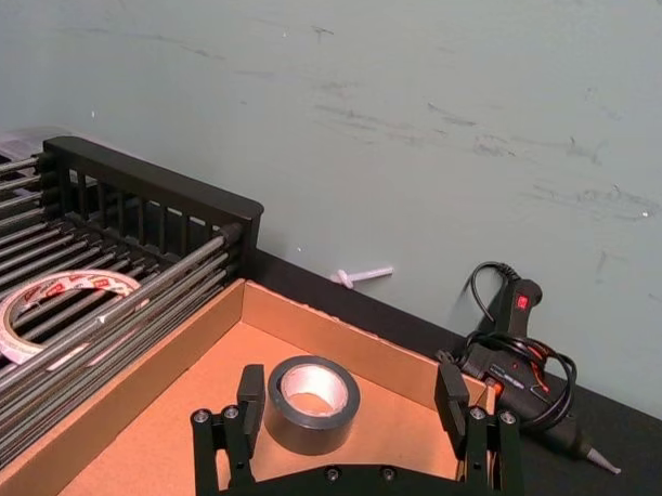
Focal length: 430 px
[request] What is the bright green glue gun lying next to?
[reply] The glue gun is black rather than bright green, and it lies next to the cardboard box.
[request] What distance is there between the spot at (x=20, y=224) and the point at (x=311, y=401)? Give it in mm. Use a full sentence.
[reply] The distance from the spot at (x=20, y=224) to the point at (x=311, y=401) is 301 millimeters.
[request] Depth reading at the point at (x=311, y=401)? Give it in mm. Use a full sentence.
[reply] From the lens, the point at (x=311, y=401) is about 293 millimeters away.
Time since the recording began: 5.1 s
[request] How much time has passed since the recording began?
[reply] 5.1 seconds have passed since the recording began.
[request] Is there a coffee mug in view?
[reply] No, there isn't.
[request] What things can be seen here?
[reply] Two rolls of tape, a cardboard box, a rack with metal rods, a glue gun, a small white plastic piece, gripper fingers and a wall.
